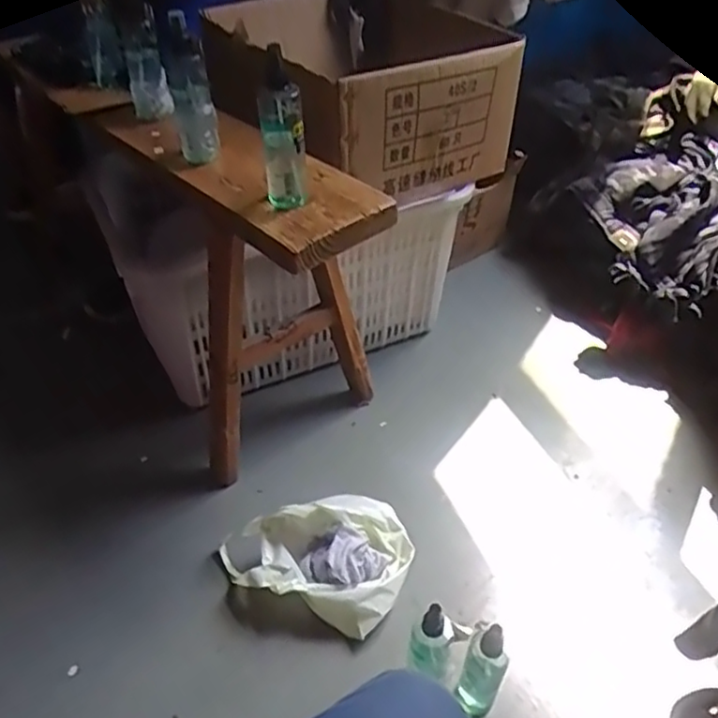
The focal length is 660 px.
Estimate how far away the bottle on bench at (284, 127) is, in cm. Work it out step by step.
Edge pixels: (273, 43), (290, 209)
Real size ~ 20.1 cm
Apparent size = sqrt((290 - 273)**2 + (209 - 43)**2) = 167 px
Depth = focal length * real size / apparent size = 660 * 20.1 / 167 = 79.4 cm
